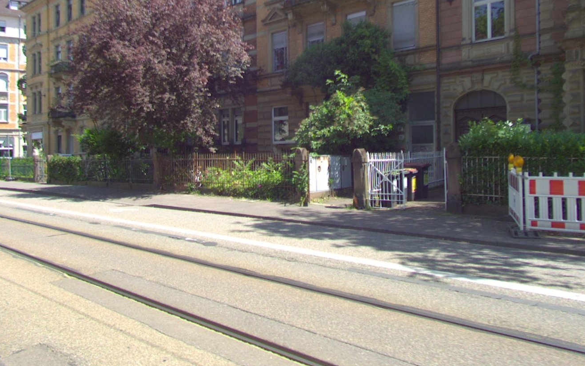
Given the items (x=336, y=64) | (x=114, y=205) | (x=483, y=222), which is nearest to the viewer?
(x=483, y=222)

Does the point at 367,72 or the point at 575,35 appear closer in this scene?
the point at 575,35

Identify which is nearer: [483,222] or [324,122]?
[483,222]

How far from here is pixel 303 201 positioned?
13.1m

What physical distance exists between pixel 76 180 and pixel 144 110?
945 centimetres

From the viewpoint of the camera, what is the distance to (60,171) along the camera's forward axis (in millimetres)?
23279

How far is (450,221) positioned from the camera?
9429 mm

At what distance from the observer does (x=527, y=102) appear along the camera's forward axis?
48.9 ft

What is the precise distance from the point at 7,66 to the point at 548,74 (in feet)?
202

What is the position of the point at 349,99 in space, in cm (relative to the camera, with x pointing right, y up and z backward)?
(190, 272, -1482)

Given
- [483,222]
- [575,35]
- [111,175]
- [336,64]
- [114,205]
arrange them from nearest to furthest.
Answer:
[483,222] → [575,35] → [114,205] → [336,64] → [111,175]

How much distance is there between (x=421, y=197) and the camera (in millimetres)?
13597

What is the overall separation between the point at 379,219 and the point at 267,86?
530 inches

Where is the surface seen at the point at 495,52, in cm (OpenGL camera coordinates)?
(694, 435, -1531)

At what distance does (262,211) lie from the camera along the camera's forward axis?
11.6 m

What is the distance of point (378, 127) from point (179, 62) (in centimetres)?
763

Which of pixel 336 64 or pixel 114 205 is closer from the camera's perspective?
pixel 114 205

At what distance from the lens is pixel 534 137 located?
31.6 ft

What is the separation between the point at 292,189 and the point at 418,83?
23.3 feet

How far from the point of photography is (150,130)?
56.5 ft

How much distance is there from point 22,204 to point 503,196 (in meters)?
14.7

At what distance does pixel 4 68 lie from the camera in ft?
179

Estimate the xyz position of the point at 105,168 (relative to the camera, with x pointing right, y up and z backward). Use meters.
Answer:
(-8.83, 0.63, -20.63)
